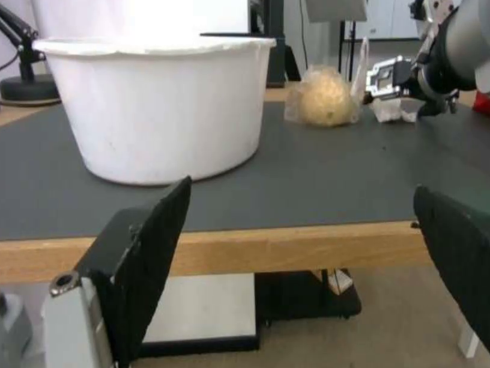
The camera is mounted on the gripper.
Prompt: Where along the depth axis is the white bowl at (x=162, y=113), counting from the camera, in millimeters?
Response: About 223 mm from the camera.

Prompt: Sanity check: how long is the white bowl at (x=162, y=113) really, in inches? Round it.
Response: 7 in.

